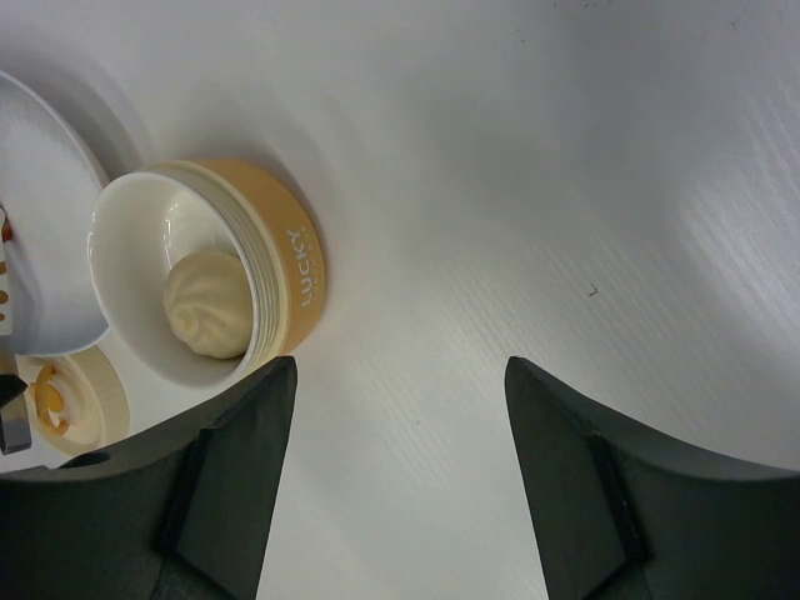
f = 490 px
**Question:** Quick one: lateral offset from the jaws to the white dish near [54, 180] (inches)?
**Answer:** Left by 9 inches

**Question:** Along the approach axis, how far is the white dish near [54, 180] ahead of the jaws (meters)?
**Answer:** Approx. 0.18 meters

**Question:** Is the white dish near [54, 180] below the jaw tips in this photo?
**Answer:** No

